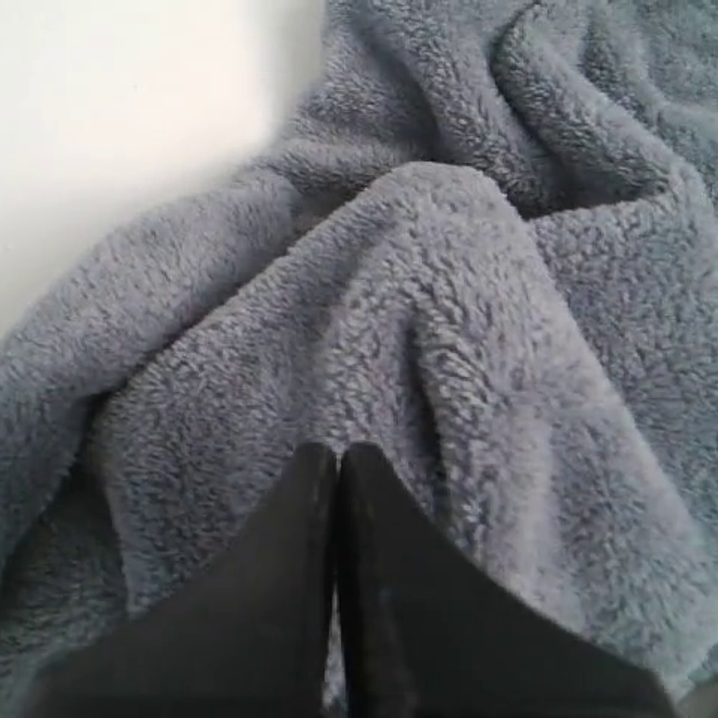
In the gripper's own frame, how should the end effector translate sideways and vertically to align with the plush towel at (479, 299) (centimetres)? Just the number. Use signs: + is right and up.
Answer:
2.9, 2.8
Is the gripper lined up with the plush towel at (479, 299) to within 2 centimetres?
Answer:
no
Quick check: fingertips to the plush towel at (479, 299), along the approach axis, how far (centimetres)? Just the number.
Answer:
3.7
